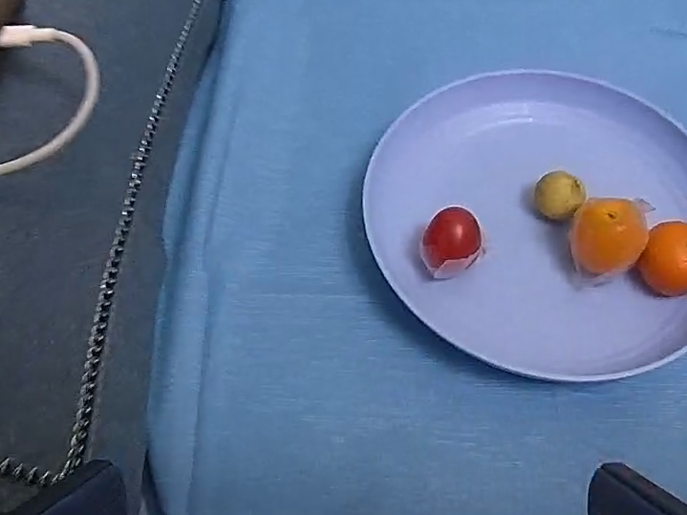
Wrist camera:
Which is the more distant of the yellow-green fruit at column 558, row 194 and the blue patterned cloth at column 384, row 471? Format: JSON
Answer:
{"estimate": "yellow-green fruit"}
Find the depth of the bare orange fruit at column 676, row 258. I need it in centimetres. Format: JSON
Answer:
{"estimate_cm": 32.3}
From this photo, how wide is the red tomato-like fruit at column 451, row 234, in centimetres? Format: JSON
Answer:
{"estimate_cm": 3.2}
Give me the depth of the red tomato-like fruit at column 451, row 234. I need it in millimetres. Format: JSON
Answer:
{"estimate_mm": 335}
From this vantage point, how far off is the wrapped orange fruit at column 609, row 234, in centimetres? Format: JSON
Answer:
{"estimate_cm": 32.4}
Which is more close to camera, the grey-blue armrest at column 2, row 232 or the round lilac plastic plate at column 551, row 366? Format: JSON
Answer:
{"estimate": "grey-blue armrest"}
